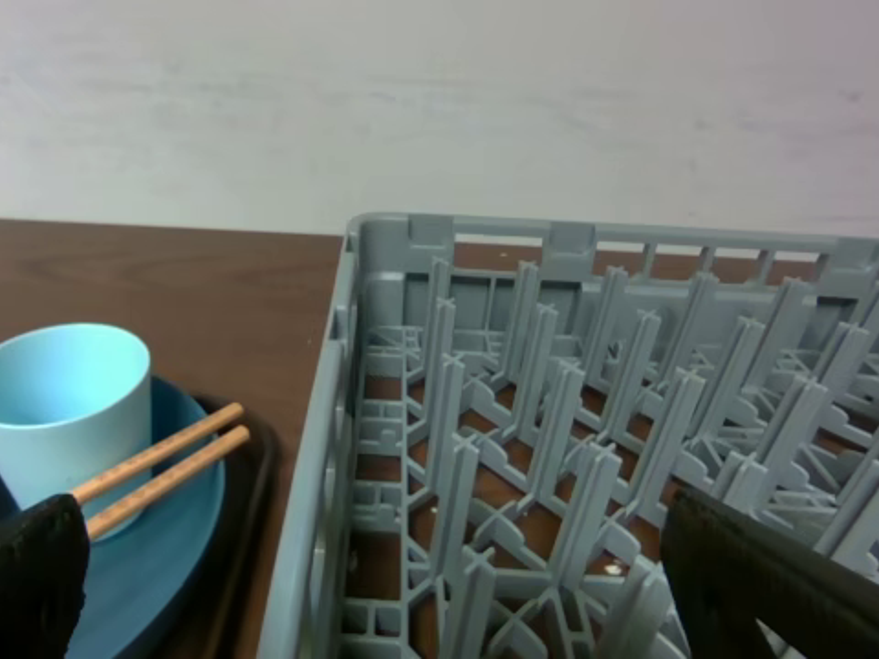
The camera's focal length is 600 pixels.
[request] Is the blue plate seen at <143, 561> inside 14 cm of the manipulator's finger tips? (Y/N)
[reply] N.
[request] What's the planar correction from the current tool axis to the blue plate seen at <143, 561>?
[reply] Left by 10.2 cm, then down by 14.2 cm.
